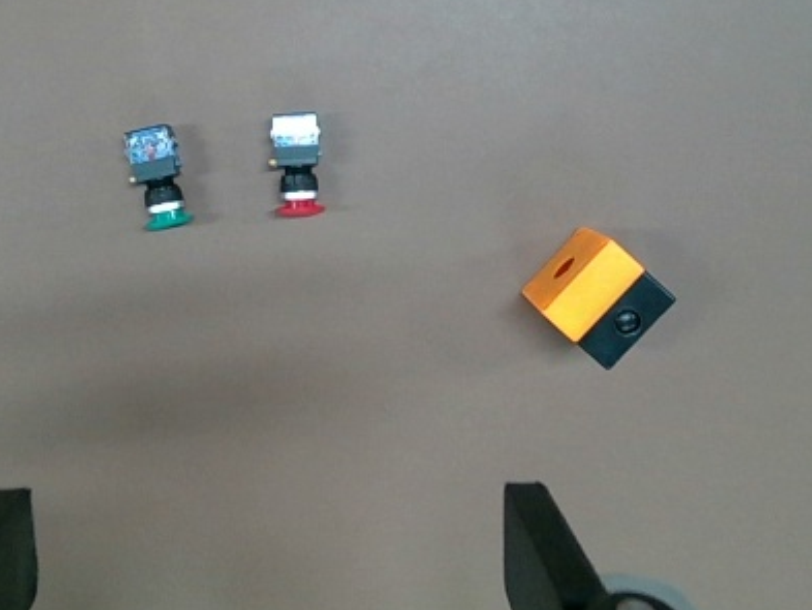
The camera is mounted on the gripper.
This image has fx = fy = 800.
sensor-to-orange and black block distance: 562 millimetres
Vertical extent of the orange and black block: 77 millimetres
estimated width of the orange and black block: 89 millimetres
